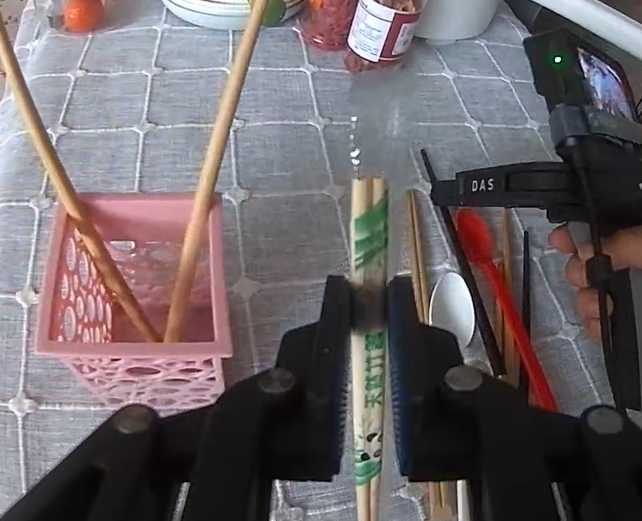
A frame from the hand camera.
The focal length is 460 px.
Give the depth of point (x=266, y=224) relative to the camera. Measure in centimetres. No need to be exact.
Approximately 31 cm.
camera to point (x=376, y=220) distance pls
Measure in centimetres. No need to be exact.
The depth is 13 cm.
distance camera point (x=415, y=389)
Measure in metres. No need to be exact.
About 0.08 m from the camera.
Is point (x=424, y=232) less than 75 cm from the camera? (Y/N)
Y
